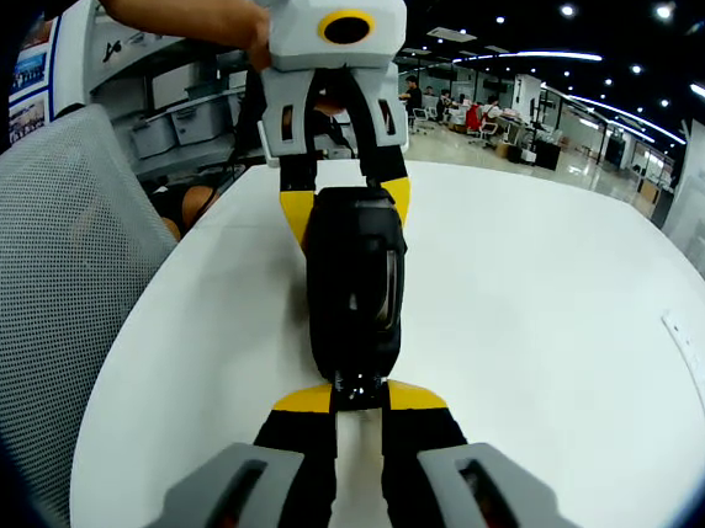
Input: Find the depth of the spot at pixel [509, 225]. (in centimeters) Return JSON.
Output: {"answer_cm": 28.1}
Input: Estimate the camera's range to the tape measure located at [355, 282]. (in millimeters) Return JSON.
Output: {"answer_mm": 112}
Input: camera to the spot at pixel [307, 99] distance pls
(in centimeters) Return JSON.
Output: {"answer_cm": 13.6}
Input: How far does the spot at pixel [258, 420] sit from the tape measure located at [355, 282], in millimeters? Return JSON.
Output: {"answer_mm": 92}
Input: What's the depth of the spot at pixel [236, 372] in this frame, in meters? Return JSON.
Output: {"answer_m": 0.138}
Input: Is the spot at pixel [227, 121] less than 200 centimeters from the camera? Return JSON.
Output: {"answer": true}
